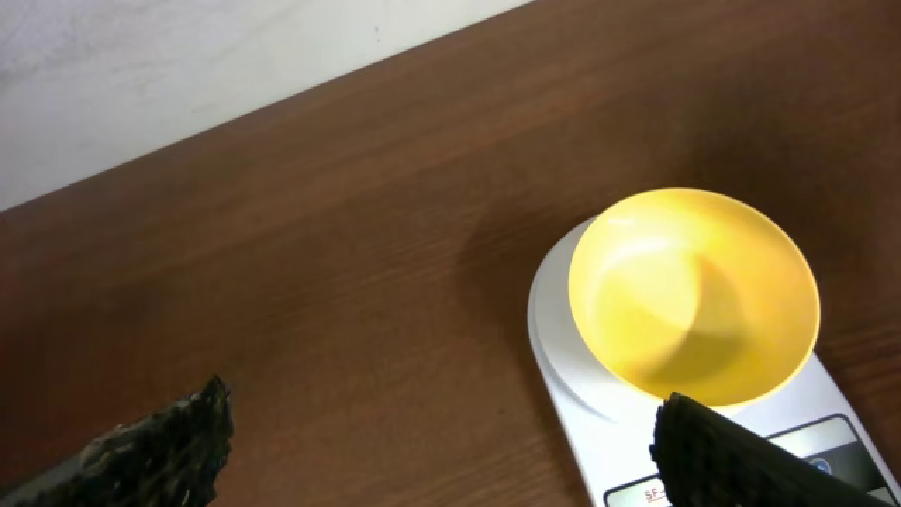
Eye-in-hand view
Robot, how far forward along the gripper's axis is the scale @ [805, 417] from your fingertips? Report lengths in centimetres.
11.8 centimetres or so.

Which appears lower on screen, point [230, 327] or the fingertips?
In the 2D image, the fingertips appear lower than point [230, 327].

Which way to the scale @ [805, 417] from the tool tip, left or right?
Going by the photo, right.

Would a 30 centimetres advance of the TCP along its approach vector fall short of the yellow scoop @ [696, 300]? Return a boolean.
False

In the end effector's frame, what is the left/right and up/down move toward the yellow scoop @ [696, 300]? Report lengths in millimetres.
The gripper should go 148 millimetres to the right and 73 millimetres down.

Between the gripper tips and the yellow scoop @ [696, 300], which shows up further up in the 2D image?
In the 2D image, the yellow scoop @ [696, 300] appears further up.

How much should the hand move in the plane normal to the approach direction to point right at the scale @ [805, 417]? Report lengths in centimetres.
To center the scale @ [805, 417] on the tool axis, the gripper moves 20.0 centimetres to the right and 12.2 centimetres down.

